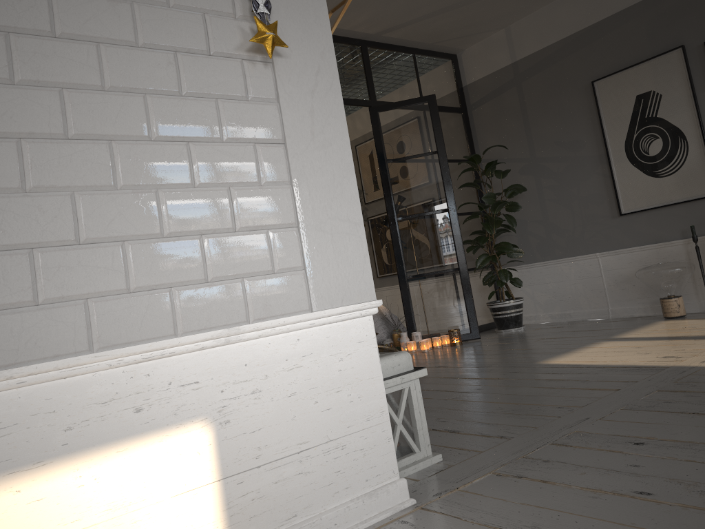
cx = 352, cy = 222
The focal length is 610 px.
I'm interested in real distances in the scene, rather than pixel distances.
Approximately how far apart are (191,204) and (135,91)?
1.00ft

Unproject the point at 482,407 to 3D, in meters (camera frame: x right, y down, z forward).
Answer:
(0.61, 0.86, 2.85)

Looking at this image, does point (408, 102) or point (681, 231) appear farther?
point (408, 102)

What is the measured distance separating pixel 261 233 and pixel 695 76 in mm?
4531

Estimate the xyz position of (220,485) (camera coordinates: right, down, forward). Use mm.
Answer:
(-314, 625, 1451)

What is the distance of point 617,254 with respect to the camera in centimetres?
542

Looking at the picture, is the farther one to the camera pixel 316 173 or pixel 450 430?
pixel 450 430

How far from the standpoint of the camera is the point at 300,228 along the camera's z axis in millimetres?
1696

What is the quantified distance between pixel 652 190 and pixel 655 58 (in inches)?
42.9

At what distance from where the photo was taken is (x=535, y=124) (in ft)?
19.7

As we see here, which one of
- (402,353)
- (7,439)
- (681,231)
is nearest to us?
(7,439)

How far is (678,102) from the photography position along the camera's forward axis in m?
4.93

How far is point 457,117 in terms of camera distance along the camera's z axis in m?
6.57

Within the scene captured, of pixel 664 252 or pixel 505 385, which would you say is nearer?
pixel 505 385

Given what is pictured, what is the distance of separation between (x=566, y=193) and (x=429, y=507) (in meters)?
4.59

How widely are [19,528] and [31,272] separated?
50 cm

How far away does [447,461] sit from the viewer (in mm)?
2111

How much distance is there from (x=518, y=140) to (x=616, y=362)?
3230 mm

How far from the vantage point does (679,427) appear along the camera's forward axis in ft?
6.73

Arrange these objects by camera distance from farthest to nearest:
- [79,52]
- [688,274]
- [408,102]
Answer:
[408,102] → [688,274] → [79,52]

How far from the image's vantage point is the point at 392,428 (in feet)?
6.82

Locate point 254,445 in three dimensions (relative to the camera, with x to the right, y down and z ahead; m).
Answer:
(-0.25, 0.56, 1.52)

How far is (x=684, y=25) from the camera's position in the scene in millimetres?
4873
